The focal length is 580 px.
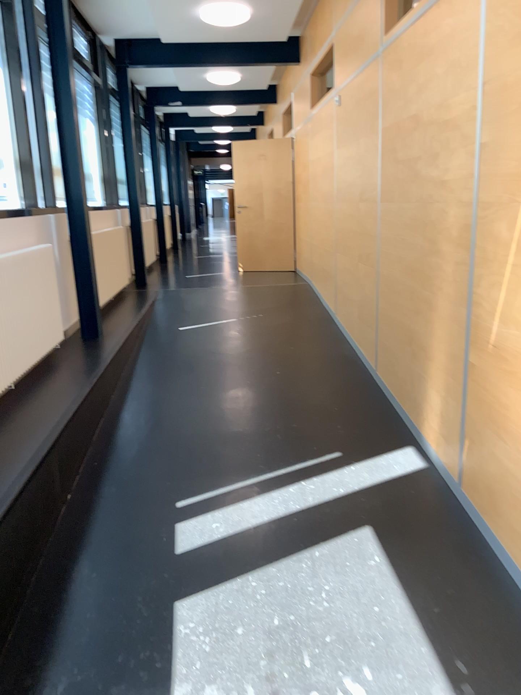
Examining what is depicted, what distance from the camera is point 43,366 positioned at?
3984 mm

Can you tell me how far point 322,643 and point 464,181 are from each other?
80.5 inches

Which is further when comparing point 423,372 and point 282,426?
point 282,426

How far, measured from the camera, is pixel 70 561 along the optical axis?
2.58 meters

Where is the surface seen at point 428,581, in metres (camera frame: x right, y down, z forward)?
(0.70, 1.00, 2.39)

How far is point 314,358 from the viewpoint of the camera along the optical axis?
499cm

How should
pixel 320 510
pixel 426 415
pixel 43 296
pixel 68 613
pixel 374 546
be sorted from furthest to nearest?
1. pixel 43 296
2. pixel 426 415
3. pixel 320 510
4. pixel 374 546
5. pixel 68 613

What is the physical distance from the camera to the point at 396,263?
380 centimetres

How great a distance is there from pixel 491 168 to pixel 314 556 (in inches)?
72.1

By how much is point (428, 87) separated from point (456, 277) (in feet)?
3.51

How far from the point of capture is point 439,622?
7.19 ft

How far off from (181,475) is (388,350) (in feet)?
5.72

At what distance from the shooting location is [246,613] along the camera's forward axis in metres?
2.27

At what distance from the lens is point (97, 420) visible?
3.79m

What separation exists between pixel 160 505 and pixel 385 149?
2.70 meters

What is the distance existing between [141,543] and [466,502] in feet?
5.17

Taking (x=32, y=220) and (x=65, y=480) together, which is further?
(x=32, y=220)

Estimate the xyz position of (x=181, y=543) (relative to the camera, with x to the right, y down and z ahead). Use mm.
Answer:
(-362, 947, 2695)

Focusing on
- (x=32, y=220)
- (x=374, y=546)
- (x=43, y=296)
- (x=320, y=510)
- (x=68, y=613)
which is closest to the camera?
(x=68, y=613)

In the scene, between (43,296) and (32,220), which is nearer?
(43,296)

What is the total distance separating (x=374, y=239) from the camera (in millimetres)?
4297

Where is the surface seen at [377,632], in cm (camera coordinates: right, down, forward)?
(44, 109, 215)

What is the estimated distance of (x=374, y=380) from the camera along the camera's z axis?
14.8 ft
